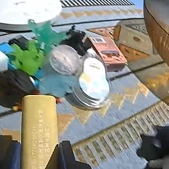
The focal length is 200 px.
camera-to-white lamp seen at column 17, row 8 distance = 0.300 metres
camera-to-yellow case seen at column 39, row 154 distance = 0.109 metres
camera-to-pixel column 139, row 156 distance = 0.203 metres
camera-to-pixel column 1, row 49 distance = 0.233 metres
camera-to-pixel column 19, row 66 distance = 0.207 metres
camera-to-pixel column 13, row 19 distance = 0.277 metres
straight-line distance the white lamp seen at column 17, row 8 to the yellow case seen at column 39, row 154 = 0.267 metres
camera range to pixel column 47, row 147 = 0.113 metres
